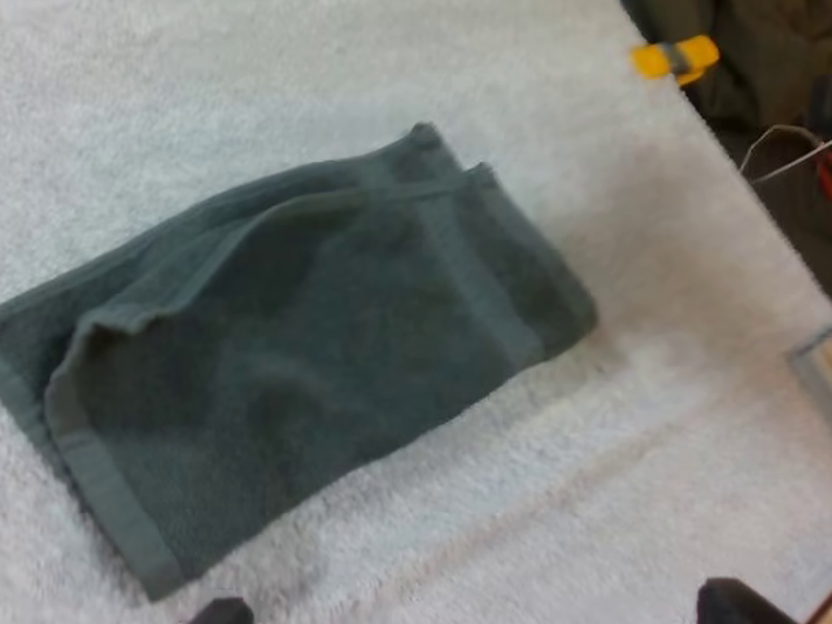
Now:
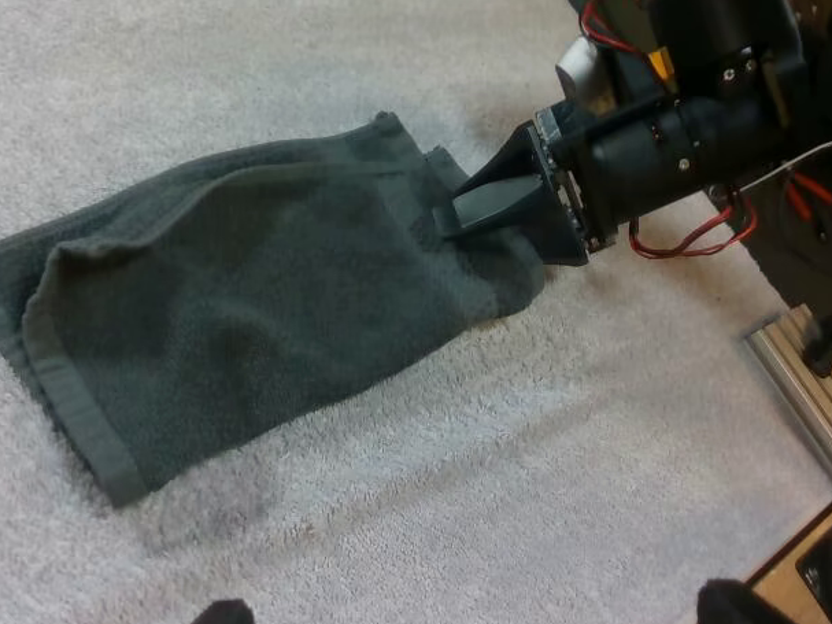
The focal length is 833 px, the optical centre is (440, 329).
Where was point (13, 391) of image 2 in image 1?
[34, 470]
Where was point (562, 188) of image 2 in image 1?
moved
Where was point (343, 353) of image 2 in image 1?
[386, 402]
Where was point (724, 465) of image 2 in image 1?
[781, 498]
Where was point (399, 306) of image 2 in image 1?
[444, 344]
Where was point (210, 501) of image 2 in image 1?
[249, 578]
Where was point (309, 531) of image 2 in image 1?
[355, 607]
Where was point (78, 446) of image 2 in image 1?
[108, 530]
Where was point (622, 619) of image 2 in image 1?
out of view
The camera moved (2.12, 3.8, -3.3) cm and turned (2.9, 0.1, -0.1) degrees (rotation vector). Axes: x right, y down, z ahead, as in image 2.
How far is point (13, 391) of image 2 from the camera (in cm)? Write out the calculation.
In image 1: (34, 470)
Lens distortion: small
Without the rotation = (34, 470) rotated by (-2.9, -0.1, 0.1) degrees = (28, 513)
Disparity in y = 513 − 391 = 122 px
Pixels from centre = 513 − 329 = 184 px
Depth = (focal length × move down − pixels from centre × move ahead) / disparity = (833 × 3.8 − 184 × (-3.3)) / 122 = (3165.4 − (-607.2)) / 122 = 3772.6 / 122 = 30.9 cm
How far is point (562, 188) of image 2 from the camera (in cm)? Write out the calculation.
In image 1: it moved, so can't triangulate
Estimated depth ≈ 39.8 cm
